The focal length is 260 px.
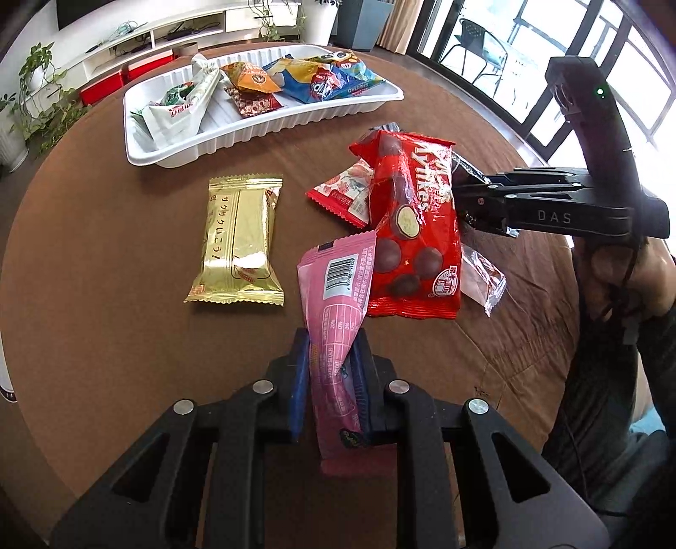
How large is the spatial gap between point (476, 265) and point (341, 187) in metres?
0.102

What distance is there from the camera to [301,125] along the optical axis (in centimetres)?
21.6

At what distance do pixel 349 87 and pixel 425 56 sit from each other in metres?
2.573

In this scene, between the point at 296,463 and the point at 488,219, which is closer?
the point at 296,463

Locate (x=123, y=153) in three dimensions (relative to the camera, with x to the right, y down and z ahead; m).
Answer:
(-0.200, -0.114, 0.175)

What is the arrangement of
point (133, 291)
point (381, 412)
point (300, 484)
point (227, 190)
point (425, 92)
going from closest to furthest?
point (381, 412)
point (300, 484)
point (133, 291)
point (227, 190)
point (425, 92)

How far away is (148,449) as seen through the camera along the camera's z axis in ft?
0.141

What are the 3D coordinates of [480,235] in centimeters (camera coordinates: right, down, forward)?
(12.5, -3.0, 19.0)

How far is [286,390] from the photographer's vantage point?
2.93 inches

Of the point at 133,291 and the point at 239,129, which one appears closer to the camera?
the point at 133,291

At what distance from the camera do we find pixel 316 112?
20.1cm

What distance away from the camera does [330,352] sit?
9.6 centimetres

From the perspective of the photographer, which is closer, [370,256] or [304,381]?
[304,381]

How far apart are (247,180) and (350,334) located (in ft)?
0.394

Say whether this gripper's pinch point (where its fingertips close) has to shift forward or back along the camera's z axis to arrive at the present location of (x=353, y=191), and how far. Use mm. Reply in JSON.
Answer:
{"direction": "forward", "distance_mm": 35}

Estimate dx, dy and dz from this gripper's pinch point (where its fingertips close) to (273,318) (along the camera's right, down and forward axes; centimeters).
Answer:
(-2.9, -0.9, 0.5)

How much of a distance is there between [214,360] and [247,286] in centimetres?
4.2

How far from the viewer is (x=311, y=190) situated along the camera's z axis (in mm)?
170

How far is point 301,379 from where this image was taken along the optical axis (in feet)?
0.260

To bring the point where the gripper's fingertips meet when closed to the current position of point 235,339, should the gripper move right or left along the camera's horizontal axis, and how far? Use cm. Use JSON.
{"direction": "left", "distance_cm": 4.9}

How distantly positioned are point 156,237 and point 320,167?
131mm

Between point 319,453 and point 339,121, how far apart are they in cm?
26.9

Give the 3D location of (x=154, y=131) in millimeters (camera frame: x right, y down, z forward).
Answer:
(-135, -108, 147)

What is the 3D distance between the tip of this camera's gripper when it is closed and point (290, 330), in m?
0.021

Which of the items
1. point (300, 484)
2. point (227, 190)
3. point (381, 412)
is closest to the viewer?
point (381, 412)

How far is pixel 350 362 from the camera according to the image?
0.314 feet

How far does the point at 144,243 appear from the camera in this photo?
14.1 cm
